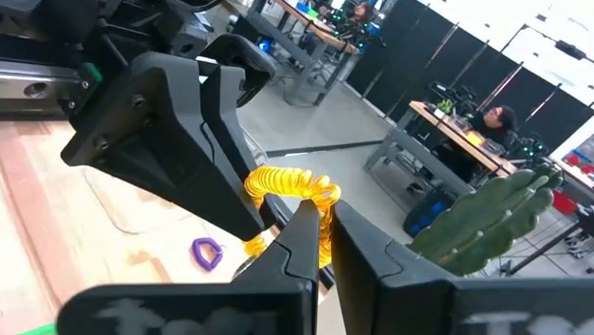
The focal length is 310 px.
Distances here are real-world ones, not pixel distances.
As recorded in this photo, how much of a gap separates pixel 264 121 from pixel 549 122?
11.464 ft

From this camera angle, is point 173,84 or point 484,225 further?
point 484,225

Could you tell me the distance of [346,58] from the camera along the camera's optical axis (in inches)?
152.22

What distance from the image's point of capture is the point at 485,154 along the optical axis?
262.1 cm

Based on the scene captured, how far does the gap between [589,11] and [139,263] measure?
5.074 m

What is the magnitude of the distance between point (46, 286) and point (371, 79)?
206.47 inches

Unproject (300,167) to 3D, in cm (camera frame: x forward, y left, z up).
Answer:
(271.6, -3.1, 0.6)

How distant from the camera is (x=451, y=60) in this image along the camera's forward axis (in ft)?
14.172

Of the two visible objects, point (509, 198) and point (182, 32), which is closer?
point (182, 32)

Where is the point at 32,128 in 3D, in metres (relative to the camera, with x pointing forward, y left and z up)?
(0.486, 0.410, 0.061)

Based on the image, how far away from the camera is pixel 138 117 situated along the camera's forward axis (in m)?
0.122

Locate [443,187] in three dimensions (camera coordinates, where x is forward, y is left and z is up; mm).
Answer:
(2748, -1289, -173)

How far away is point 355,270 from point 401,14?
5.433m

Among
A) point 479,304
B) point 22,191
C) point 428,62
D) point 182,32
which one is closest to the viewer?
point 479,304

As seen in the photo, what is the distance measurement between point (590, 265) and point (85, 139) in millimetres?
5600

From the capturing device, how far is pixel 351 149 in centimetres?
367.4

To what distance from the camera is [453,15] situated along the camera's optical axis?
14.028ft

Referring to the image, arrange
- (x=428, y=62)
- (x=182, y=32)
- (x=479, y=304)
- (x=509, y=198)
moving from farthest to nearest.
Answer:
1. (x=428, y=62)
2. (x=509, y=198)
3. (x=182, y=32)
4. (x=479, y=304)

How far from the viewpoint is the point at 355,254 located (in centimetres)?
7.5

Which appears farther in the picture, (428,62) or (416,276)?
(428,62)

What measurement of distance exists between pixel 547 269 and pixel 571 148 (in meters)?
1.516

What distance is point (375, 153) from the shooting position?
3.298 m

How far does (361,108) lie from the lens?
17.125ft
